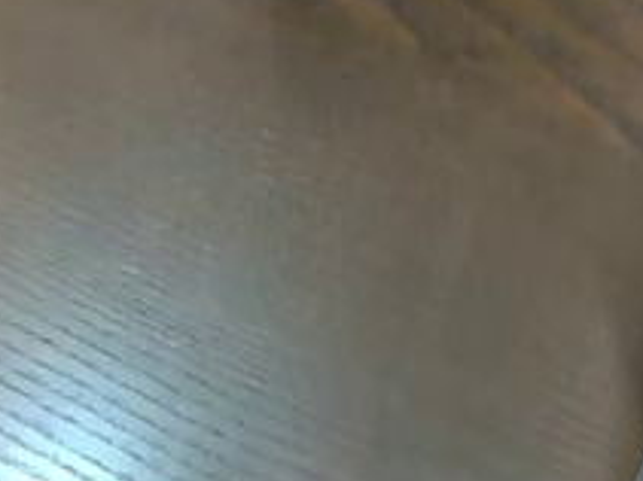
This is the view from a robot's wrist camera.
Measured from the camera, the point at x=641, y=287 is 31 centimeters away.
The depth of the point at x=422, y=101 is 30 centimeters.
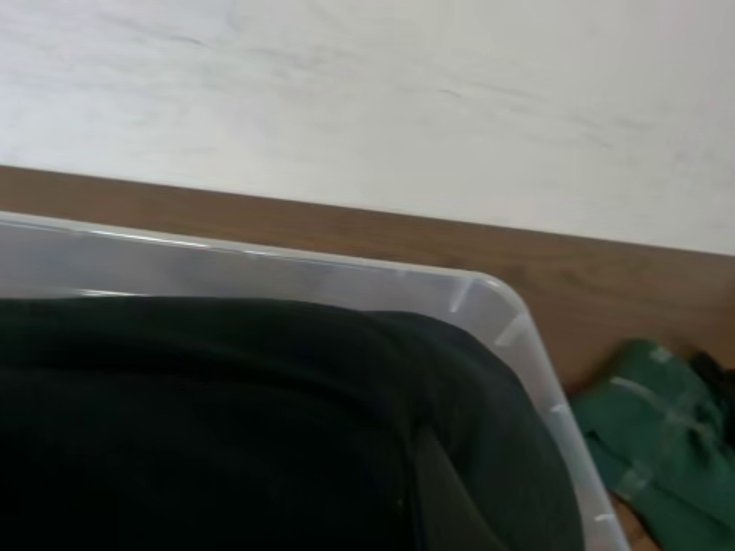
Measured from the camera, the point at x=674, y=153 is 54 centimeters away.
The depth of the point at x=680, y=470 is 34 centimeters.
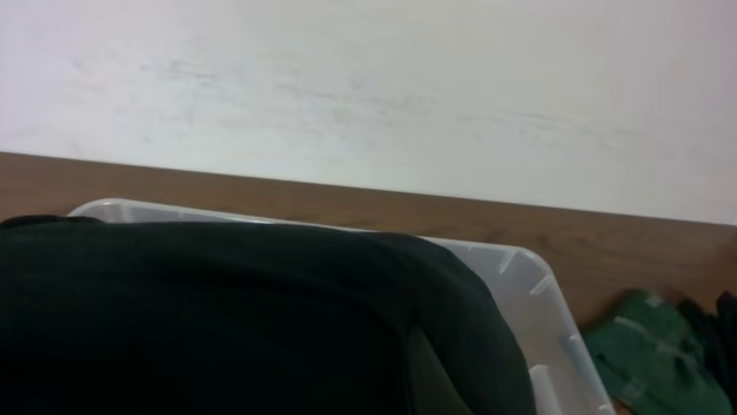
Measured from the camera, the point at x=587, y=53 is 45 centimeters away.
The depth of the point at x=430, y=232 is 53 centimeters.
